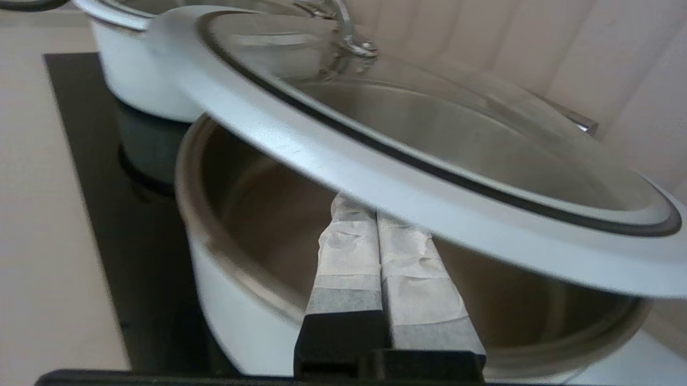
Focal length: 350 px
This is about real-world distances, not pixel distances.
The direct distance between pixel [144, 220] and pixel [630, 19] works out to 0.48m.
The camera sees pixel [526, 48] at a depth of 0.38m.
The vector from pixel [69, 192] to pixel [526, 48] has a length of 0.50m.
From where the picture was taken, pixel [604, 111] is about 0.34m away.
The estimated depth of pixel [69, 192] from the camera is 0.34m.
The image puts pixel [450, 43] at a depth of 0.45m.
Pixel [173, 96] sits 0.42m from the camera.
